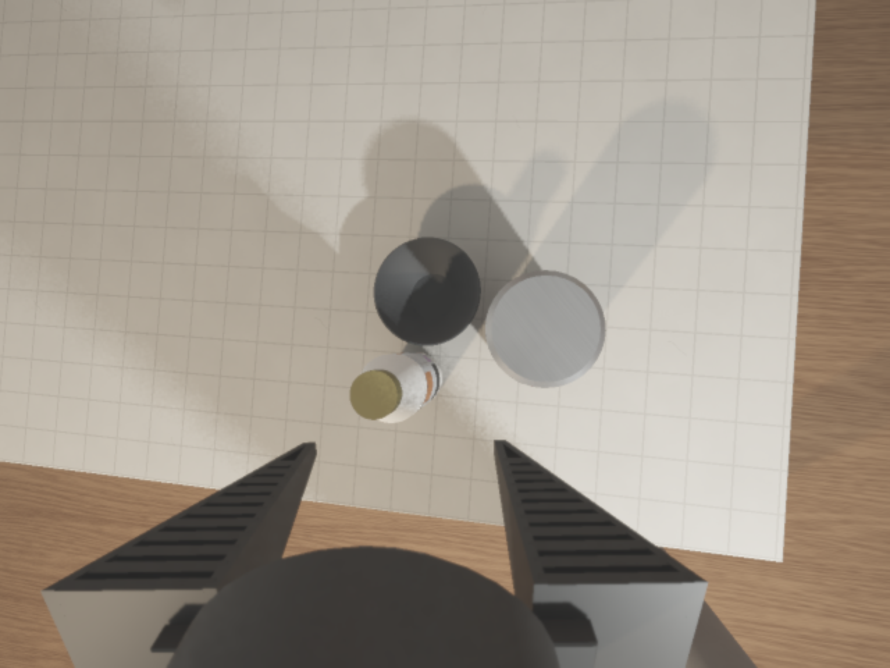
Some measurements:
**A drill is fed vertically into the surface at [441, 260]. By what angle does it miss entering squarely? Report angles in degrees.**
55

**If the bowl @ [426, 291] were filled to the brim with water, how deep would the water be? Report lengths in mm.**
37

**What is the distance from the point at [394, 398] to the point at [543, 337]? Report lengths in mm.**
98

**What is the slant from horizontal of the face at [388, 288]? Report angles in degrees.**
59

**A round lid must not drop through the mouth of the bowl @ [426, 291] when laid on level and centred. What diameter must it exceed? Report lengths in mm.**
85

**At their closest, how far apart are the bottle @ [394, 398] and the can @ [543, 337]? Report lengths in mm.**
50

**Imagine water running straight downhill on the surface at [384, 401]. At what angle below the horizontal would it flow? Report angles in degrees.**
0

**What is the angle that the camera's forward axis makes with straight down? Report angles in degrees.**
8

